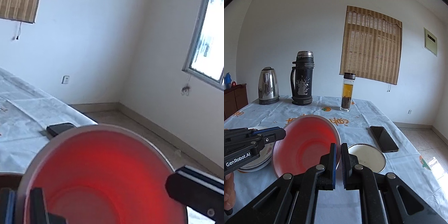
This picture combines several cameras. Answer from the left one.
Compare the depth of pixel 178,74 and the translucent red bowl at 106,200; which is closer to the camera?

The translucent red bowl at 106,200.

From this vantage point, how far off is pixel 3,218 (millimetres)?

84 millimetres.

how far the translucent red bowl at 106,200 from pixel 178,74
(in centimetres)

331.4 centimetres.

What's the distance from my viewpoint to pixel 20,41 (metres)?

2.044 metres.

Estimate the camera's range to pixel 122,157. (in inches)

7.0 inches.

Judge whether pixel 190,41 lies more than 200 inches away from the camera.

No.

